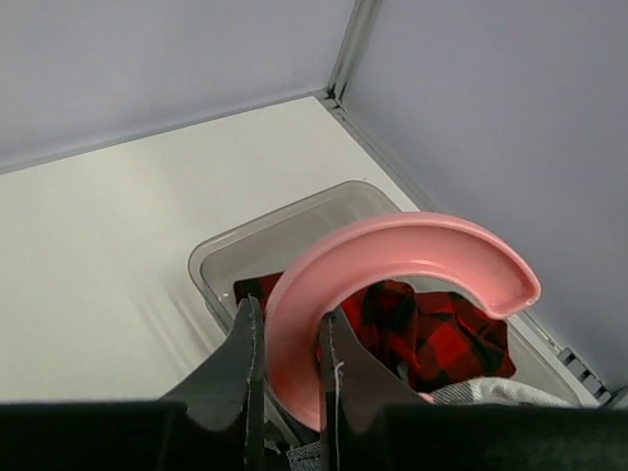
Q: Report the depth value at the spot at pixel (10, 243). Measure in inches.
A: 24.4 in
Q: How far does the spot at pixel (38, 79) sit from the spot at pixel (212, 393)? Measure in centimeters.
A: 69.0 cm
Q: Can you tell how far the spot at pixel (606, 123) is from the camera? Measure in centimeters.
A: 64.9 cm
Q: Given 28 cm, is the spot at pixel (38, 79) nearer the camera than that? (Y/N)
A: N
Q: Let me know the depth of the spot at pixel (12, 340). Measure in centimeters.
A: 54.6 cm
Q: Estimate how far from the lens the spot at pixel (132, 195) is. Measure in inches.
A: 28.1 in
